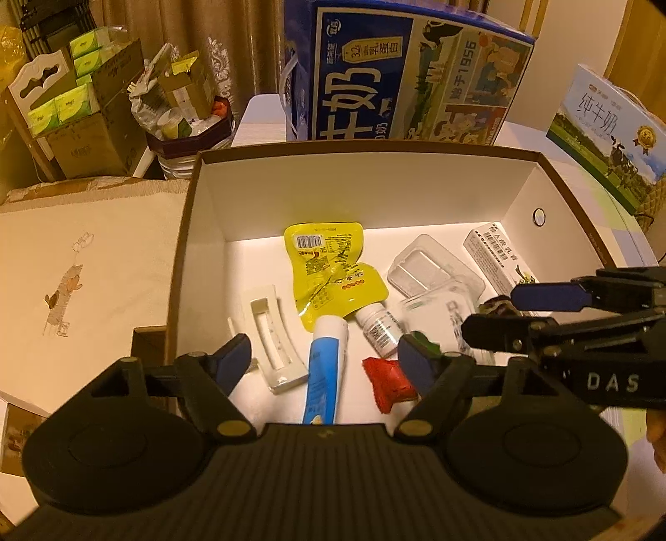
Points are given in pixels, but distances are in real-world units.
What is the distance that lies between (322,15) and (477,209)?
0.878ft

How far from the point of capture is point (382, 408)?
22.9 centimetres

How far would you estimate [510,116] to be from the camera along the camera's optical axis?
0.897m

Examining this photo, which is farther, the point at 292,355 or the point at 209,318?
the point at 292,355

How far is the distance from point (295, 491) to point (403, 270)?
0.930ft

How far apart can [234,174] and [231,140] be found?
0.830 metres

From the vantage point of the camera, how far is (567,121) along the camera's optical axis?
465 millimetres

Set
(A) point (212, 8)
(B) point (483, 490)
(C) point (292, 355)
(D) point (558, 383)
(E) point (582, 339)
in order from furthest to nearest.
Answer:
(A) point (212, 8), (C) point (292, 355), (E) point (582, 339), (D) point (558, 383), (B) point (483, 490)

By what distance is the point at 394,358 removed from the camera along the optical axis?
0.245 m

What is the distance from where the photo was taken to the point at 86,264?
61.9cm

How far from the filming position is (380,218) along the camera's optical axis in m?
0.324

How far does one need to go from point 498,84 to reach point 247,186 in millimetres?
317

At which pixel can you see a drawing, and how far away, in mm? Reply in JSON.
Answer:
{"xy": [66, 288], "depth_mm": 576}

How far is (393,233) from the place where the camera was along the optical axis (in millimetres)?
337

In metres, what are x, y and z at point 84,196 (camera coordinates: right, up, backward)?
(-0.774, 0.213, -0.755)

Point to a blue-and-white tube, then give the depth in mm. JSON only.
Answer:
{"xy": [325, 374], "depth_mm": 219}

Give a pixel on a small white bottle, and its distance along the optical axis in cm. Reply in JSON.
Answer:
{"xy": [376, 325], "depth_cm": 25.0}

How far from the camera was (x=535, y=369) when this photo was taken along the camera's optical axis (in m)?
0.078

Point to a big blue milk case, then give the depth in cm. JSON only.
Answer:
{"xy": [408, 75], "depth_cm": 25.8}

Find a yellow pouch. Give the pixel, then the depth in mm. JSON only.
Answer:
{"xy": [328, 266], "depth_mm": 289}

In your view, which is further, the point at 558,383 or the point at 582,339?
the point at 582,339

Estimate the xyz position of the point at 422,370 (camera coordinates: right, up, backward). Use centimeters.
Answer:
(3.8, -4.3, -11.4)

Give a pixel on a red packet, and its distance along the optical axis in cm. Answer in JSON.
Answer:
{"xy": [391, 382], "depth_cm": 23.0}
